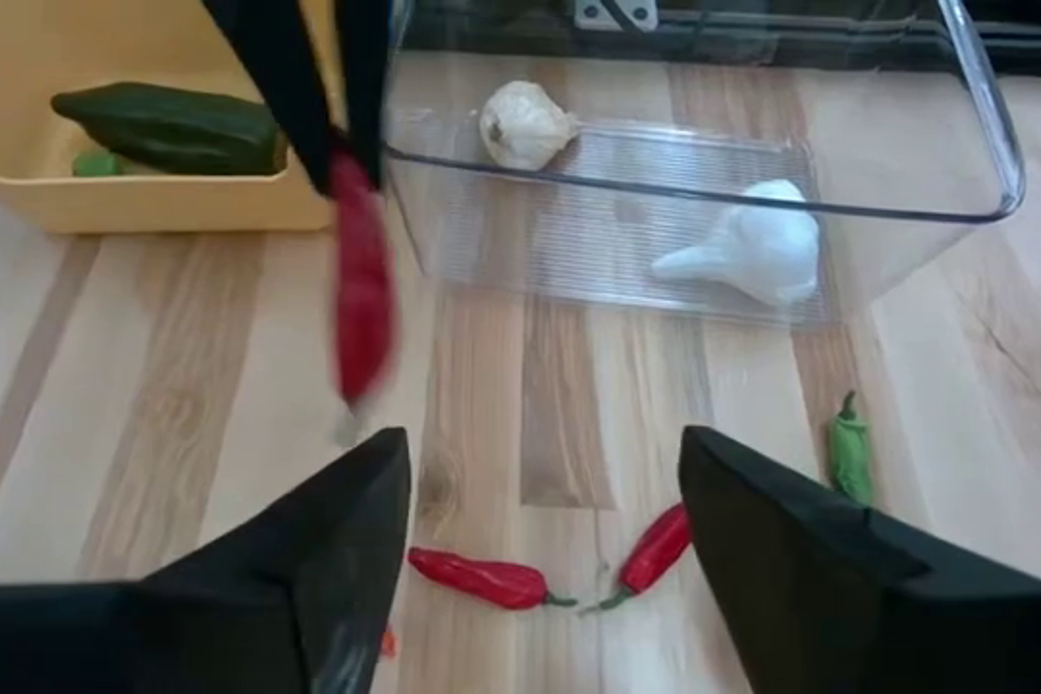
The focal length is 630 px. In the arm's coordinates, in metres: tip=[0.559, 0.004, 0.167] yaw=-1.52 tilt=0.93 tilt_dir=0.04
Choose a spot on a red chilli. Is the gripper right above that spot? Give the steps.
Red chilli: at (507, 585)
Spot straight below the gripper: (508, 615)
Error right in the image ≈ 0.000 m
Error up in the image ≈ 0.010 m
Image right, in the arm's axes = (cos(yaw), sin(yaw)) = (cos(-1.52), sin(-1.52)) = (0.051, -0.999)
Image up, in the arm's axes = (-sin(yaw), cos(yaw)) = (0.999, 0.051)
Move = error right × image right + error up × image up = 0.000 × (0.051, -0.999) + 0.010 × (0.999, 0.051) = (0.010, 0.001) m
Goal = tip + move = (0.559, 0.004) + (0.010, 0.001) = (0.569, 0.005) m
Distance to move = √(0.010² + 0.001²) = 0.010 m
Lined up (within 0.02 m)? 0.010 < 0.02, so yes
